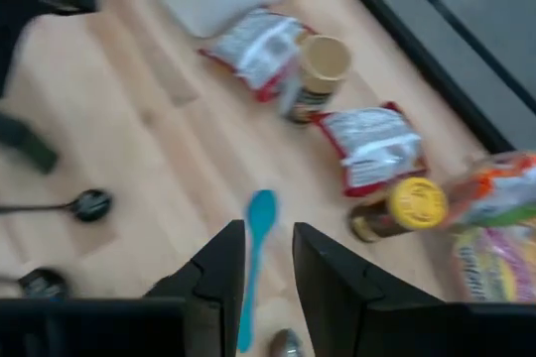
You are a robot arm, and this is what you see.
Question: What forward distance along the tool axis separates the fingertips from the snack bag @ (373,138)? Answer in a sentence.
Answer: Depth-wise, along the approach, the snack bag @ (373,138) lies in front of the fingers by 278 millimeters.

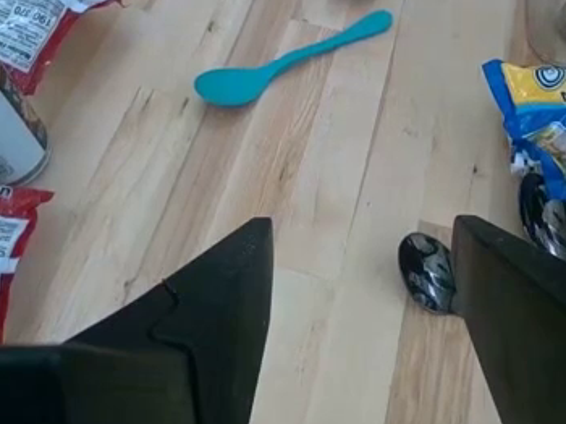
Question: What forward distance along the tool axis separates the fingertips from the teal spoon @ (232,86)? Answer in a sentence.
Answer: Depth-wise, along the approach, the teal spoon @ (232,86) lies in front of the fingers by 280 millimeters.

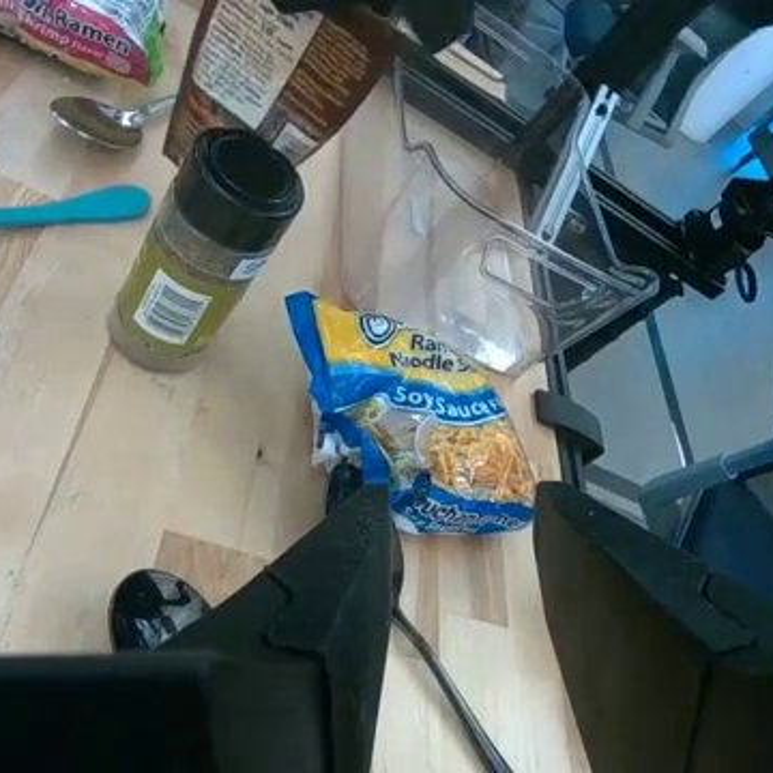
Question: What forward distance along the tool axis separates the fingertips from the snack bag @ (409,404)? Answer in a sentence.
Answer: Depth-wise, along the approach, the snack bag @ (409,404) lies in front of the fingers by 213 millimeters.

